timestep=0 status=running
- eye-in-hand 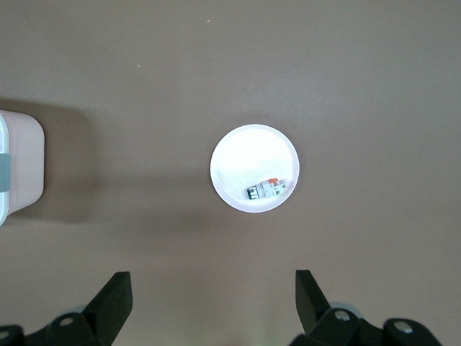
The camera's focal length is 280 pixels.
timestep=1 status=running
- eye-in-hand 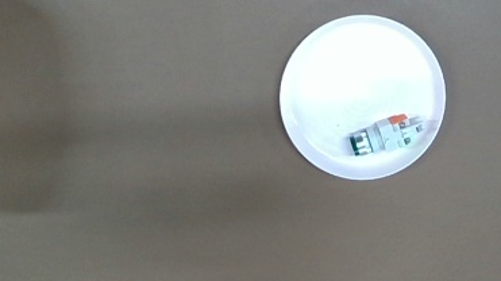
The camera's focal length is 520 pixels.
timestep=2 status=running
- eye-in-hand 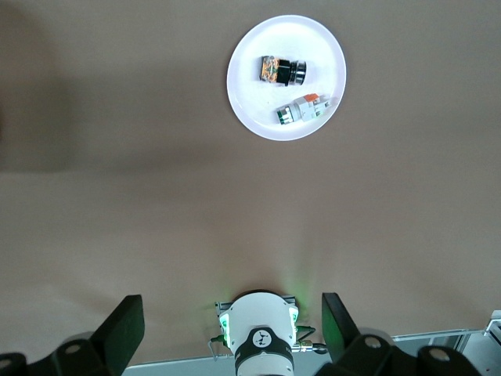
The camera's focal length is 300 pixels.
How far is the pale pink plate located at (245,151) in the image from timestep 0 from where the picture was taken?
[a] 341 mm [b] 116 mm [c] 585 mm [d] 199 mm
[c]

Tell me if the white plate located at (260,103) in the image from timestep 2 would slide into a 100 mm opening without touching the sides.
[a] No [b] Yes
[a]

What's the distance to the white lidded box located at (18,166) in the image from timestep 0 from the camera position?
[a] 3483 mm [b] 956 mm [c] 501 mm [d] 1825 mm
[c]

